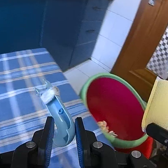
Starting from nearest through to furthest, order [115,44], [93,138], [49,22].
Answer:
[93,138] < [49,22] < [115,44]

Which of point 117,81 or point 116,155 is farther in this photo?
point 117,81

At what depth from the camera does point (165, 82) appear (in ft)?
0.548

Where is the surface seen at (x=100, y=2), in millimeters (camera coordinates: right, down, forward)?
(166, -718, 930)

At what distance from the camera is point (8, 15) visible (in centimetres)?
42.9

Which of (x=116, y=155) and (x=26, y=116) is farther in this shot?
(x=26, y=116)

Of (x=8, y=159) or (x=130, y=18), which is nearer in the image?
(x=8, y=159)

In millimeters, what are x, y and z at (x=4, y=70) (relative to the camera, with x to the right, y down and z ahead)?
(-216, -40, 291)

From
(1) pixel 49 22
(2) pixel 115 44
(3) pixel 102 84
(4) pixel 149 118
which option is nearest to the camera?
(4) pixel 149 118

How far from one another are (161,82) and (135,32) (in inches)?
37.88

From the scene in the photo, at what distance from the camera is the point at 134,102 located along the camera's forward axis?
17.17 inches

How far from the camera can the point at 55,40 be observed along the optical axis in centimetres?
81.9

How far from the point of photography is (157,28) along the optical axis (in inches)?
33.48

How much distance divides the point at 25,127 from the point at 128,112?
15.03 inches

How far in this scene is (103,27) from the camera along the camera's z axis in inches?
48.63

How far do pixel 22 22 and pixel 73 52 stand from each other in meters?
0.619

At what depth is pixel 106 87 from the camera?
451mm

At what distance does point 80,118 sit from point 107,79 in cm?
33.0

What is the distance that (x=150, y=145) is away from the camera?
32.7cm

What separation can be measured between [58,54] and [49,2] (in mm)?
431

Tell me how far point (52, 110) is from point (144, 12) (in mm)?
1085

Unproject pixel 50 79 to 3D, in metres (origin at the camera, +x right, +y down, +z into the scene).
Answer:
(-0.087, -0.013, 0.318)

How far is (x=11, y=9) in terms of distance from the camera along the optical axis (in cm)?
42.3
